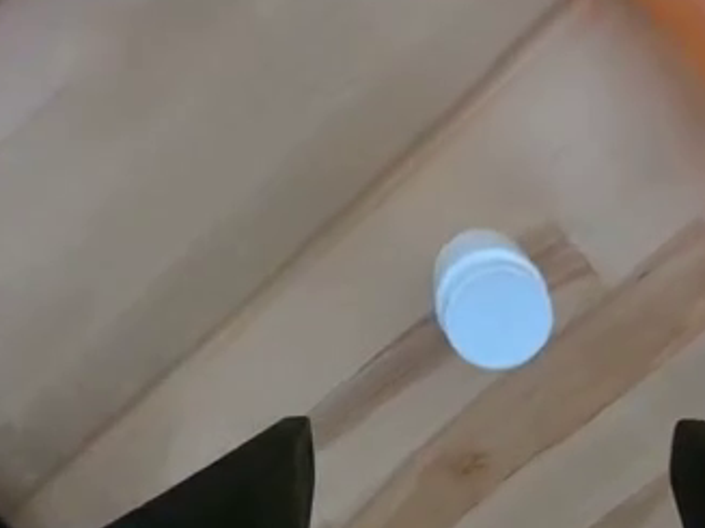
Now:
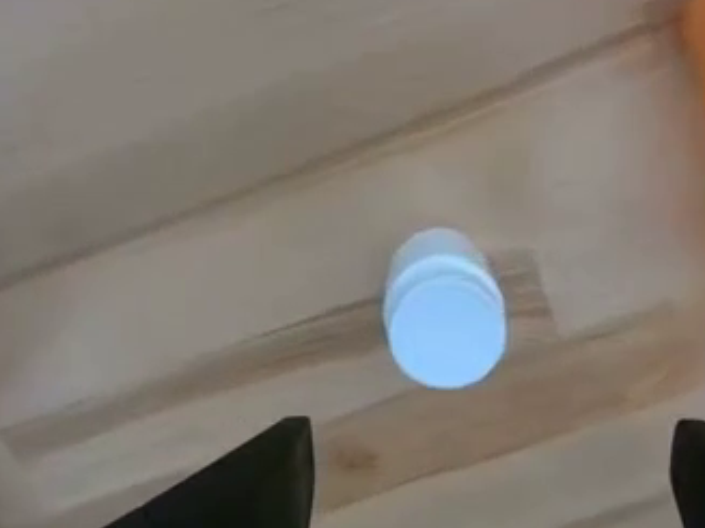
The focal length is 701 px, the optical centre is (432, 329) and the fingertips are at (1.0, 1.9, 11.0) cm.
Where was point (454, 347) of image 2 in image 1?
[509, 328]
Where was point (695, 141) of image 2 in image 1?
[664, 66]
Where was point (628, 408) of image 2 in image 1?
[697, 331]
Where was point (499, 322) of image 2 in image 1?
[543, 293]
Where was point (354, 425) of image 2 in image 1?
[458, 430]
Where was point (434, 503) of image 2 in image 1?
[552, 478]
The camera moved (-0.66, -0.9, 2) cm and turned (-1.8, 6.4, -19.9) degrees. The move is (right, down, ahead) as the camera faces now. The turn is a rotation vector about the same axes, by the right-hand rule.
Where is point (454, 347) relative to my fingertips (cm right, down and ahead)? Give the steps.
Match in image 1: (509, 328)
Lens distortion: small
Corrected for the turn = (509, 328) rotated by (1.8, -6.4, 19.9) degrees = (431, 319)
Parallax in y = 319 - 347 = -28 px
Pixels from centre = 319 - 329 = -10 px
Depth = (focal length * move down - pixels from centre * move ahead) / parallax = (701 * (-0.9) - (-10) * 2) / (-28) = (-630.9 - (-20)) / (-28) = -610.9 / (-28) = 21.8 cm
Right of the camera = (x - centre x) * depth / focal length = (454 - 432) * 21.8 / 701 = 0.7 cm
Down from the camera = (y - centre y) * depth / focal length = (347 - 329) * 21.8 / 701 = 0.6 cm
Offset = (right, down, depth) - fingertips = (0.7, 0.6, 21.8) - (1.0, 1.9, 11.0) = (-0.3, -1.3, 10.8) cm
Would closing now pinch that exact spot? no
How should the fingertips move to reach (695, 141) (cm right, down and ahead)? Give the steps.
Match in image 1: (664, 66)
Lens distortion: small
Corrected for the turn = (664, 66) rotated by (1.8, -6.4, 19.9) degrees = (660, 131)
Parallax in x = 660 - 695 = -35 px
Pixels from centre = 660 - 432 = 228 px
Depth = (focal length * move right - pixels from centre * move ahead) / parallax = (701 * (-0.66) - 228 * 2) / (-35) = (-462.66 - 456) / (-35) = -918.66 / (-35) = 26.2 cm
Right of the camera = (x - centre x) * depth / focal length = (695 - 432) * 26.2 / 701 = 9.8 cm
Down from the camera = (y - centre y) * depth / focal length = (141 - 329) * 26.2 / 701 = -7.0 cm
Offset = (right, down, depth) - fingertips = (9.8, -7.0, 26.2) - (1.0, 1.9, 11.0) = (8.8, -8.9, 15.2) cm
Would closing now pinch that exact spot? no
